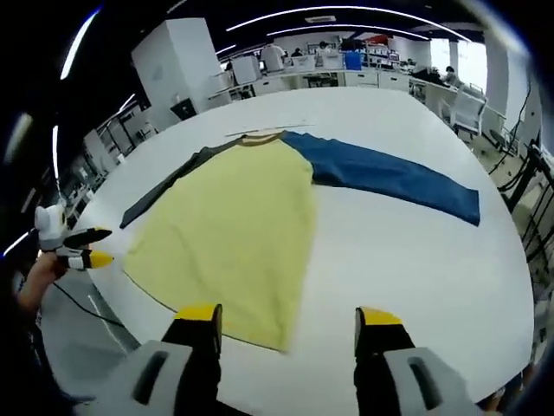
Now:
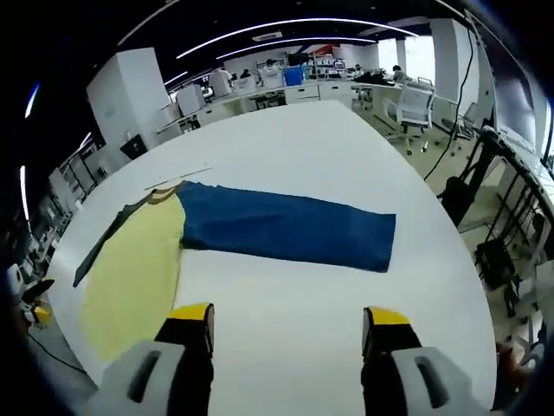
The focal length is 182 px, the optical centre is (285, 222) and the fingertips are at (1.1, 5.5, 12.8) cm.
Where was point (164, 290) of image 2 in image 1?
[301, 222]
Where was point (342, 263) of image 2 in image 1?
[452, 214]
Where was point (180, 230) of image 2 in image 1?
[308, 167]
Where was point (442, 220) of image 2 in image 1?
[502, 209]
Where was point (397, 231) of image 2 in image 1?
[480, 203]
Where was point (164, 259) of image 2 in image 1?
[299, 190]
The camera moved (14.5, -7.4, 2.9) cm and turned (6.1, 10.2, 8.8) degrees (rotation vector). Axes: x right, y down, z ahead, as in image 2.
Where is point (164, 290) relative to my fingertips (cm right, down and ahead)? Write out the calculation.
Same point in image 1: (301, 222)
Lens distortion: too large to triangulate
Depth: about 21.2 cm
Right of the camera: about -17.8 cm
Down from the camera: about 10.0 cm
From the fingertips = (right, down, depth) - fingertips = (-17.8, 10.0, 21.2) - (1.1, 5.5, 12.8) = (-18.9, 4.5, 8.4) cm
Would the fingertips close on that exact spot? no
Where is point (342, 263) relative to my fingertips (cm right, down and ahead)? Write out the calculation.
Same point in image 1: (452, 214)
Lens distortion: too large to triangulate
Depth: about 20.2 cm
Right of the camera: about 6.6 cm
Down from the camera: about 4.8 cm
From the fingertips = (right, down, depth) - fingertips = (6.6, 4.8, 20.2) - (1.1, 5.5, 12.8) = (5.5, -0.7, 7.4) cm
Would the fingertips close on that exact spot? no
